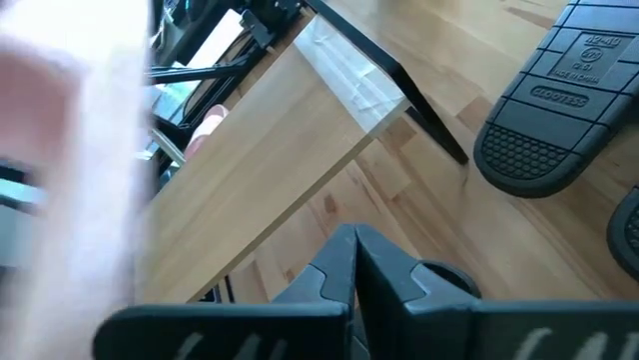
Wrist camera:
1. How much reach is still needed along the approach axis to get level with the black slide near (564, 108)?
Estimated 0.161 meters.
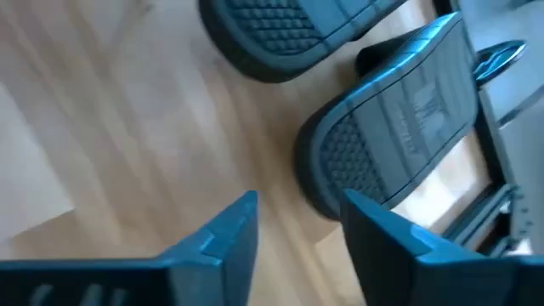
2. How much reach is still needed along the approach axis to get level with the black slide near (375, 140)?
Estimated 0.077 meters.
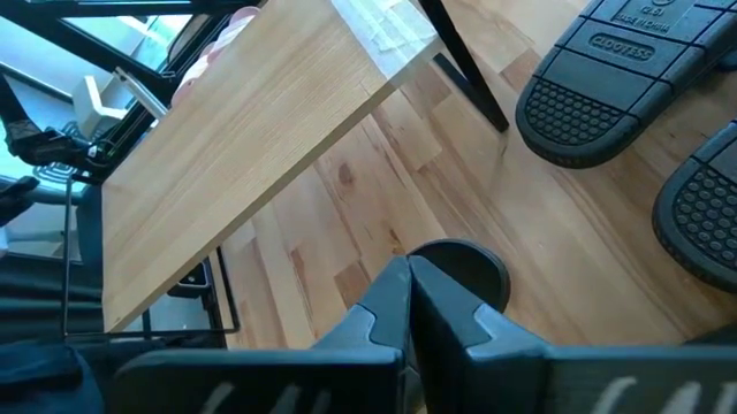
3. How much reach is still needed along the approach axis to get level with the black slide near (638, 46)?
Estimated 0.167 meters.
